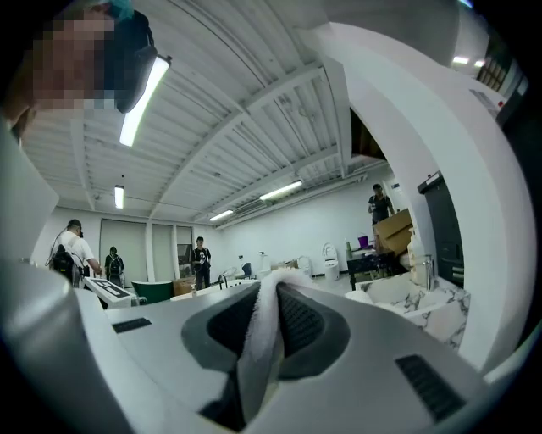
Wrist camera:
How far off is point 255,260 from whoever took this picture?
roughly 4.73 metres
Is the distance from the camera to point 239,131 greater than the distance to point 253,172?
no
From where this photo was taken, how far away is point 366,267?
roughly 1.07 metres
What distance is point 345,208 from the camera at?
roughly 3.42 metres
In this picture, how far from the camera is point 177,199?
roughly 3.11 metres
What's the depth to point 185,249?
roughly 4.37 metres
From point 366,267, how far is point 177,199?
roughly 4.24 metres
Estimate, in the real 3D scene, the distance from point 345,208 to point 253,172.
roughly 2.75 metres
